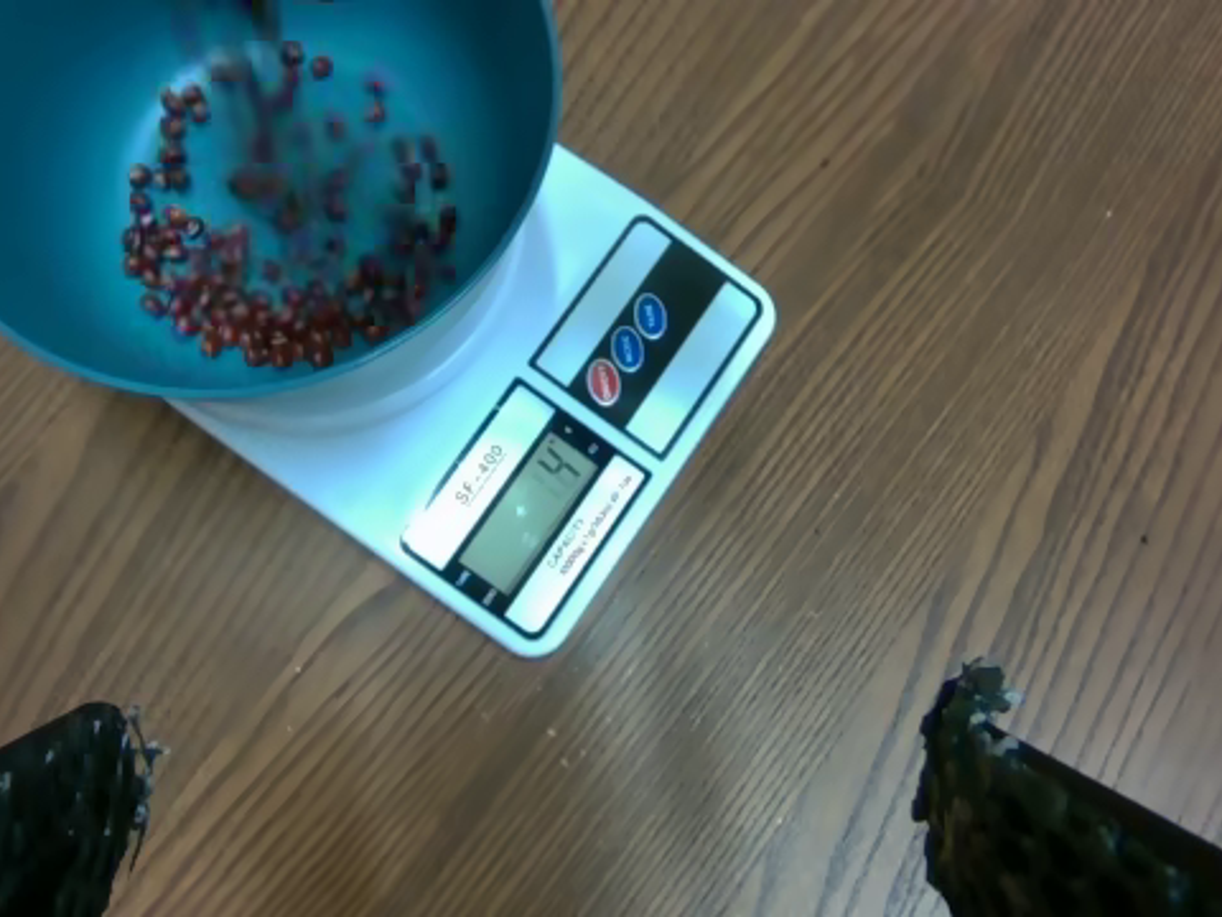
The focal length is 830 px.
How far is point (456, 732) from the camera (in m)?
0.275
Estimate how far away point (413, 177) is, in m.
0.270
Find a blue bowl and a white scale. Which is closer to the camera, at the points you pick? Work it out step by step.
Blue bowl: pixel (31, 77), depth ≈ 23.7 cm
White scale: pixel (495, 469), depth ≈ 27.0 cm
Compare the depths: 23.7 < 27.0
Closer to the camera: blue bowl
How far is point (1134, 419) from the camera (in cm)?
30.0
